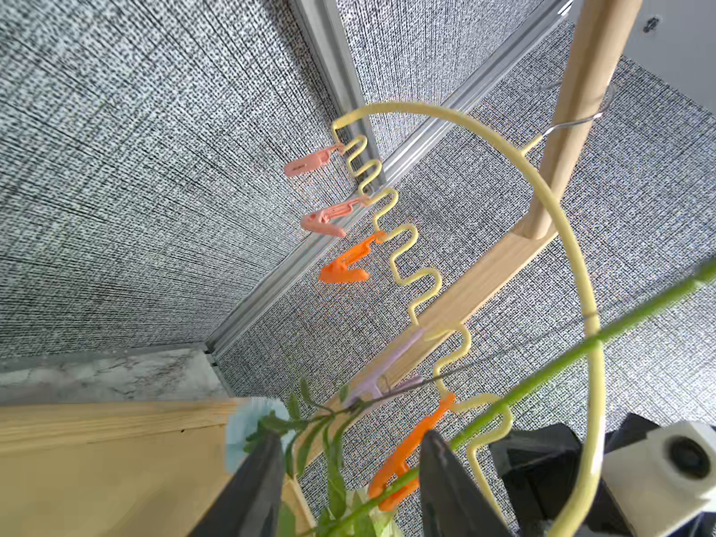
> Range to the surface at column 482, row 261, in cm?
42.4 cm
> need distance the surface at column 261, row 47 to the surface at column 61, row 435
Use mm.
394 mm
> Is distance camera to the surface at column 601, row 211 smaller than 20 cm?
Nope
